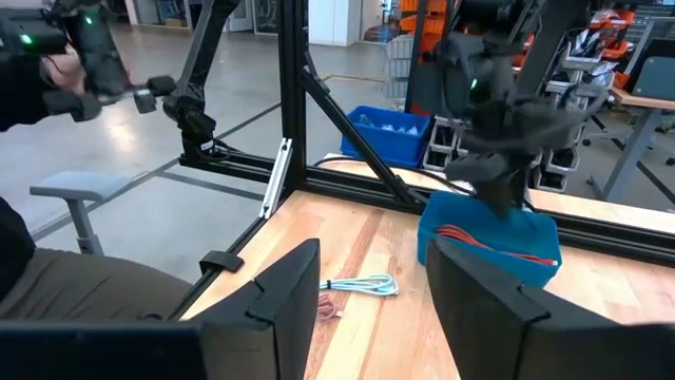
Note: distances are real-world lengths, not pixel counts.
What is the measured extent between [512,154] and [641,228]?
390 millimetres

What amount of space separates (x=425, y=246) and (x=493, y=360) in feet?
1.43

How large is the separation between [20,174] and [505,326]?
139.51 inches

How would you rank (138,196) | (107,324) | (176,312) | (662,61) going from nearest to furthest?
(107,324) → (176,312) → (662,61) → (138,196)

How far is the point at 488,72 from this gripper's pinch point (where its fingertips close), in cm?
31.1

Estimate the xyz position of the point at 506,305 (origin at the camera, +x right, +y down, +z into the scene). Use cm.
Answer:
(3.1, 2.1, 6.3)

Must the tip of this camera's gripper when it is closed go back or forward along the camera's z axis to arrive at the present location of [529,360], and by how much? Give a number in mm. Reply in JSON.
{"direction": "back", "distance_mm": 53}

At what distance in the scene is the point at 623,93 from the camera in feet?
5.82

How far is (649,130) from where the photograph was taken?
204.9cm

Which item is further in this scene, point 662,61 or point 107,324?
point 662,61

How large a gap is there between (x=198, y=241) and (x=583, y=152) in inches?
131.38

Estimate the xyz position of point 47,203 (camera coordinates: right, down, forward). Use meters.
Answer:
(-1.969, 0.084, 2.264)

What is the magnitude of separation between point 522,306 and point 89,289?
0.81 meters

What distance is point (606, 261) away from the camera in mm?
529

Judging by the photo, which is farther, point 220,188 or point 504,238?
point 220,188

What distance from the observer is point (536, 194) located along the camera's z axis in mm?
689

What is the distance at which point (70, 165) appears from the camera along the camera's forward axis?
2.74 m

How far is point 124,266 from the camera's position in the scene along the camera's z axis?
0.73 m

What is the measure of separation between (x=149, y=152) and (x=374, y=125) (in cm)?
199.2

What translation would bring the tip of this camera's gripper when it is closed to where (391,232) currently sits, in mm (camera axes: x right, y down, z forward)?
(79, 53, 471)

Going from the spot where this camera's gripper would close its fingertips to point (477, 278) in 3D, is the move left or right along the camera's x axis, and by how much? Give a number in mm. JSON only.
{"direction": "right", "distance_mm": 20}

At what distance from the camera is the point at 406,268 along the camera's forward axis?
0.51 metres

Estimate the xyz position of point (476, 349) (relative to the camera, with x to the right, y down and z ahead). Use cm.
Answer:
(3.0, 3.5, 7.4)

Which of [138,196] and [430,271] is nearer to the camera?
[430,271]

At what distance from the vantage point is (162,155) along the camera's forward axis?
294.0 cm

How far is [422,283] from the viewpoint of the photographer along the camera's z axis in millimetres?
481

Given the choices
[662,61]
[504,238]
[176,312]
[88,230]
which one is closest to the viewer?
[176,312]
